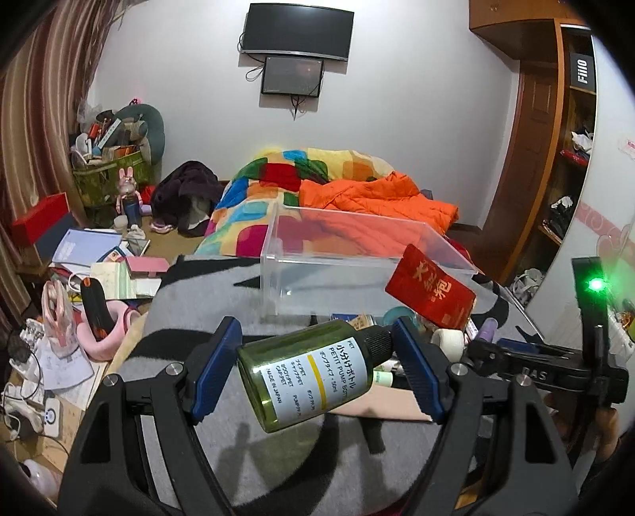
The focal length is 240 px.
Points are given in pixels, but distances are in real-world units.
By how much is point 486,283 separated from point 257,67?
181.5 centimetres

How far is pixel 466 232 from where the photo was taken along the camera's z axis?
2.246 metres

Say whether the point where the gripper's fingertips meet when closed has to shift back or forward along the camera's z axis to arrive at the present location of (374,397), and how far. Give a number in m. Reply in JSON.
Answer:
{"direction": "forward", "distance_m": 0.041}

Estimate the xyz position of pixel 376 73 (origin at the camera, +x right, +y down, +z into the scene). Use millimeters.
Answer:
(436, -1358, 1397)

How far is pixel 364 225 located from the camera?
38.6 centimetres

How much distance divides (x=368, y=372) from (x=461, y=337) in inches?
6.38

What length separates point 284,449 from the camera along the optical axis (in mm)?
133

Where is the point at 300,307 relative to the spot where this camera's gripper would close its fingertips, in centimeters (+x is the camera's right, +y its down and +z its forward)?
(-1.9, 2.1, 13.2)

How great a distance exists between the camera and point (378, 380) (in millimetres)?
184

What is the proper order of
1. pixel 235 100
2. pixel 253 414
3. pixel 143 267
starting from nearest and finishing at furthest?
pixel 253 414 < pixel 143 267 < pixel 235 100

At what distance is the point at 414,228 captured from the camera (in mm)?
396

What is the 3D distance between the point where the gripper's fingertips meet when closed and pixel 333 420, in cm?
9.8

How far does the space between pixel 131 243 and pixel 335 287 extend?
2.750 feet

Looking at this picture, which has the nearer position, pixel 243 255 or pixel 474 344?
pixel 474 344

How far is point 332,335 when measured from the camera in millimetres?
100

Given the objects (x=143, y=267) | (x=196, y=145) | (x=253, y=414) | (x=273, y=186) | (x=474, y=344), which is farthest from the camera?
(x=196, y=145)

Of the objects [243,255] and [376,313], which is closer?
[376,313]

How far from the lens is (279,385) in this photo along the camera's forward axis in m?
0.081

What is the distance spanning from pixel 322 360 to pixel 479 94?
8.226 ft

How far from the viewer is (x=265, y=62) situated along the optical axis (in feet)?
4.043

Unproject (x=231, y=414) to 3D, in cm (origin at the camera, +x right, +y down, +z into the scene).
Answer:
(-6.6, 12.2, 15.0)

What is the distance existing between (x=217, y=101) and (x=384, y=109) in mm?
1241

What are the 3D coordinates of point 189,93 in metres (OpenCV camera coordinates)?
(-0.935, -1.186, 1.298)

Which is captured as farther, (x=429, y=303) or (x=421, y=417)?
(x=429, y=303)

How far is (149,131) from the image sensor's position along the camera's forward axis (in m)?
1.272

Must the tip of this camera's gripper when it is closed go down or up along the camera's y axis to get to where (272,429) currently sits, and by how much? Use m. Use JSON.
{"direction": "down", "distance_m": 0.034}

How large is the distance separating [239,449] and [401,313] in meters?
0.203
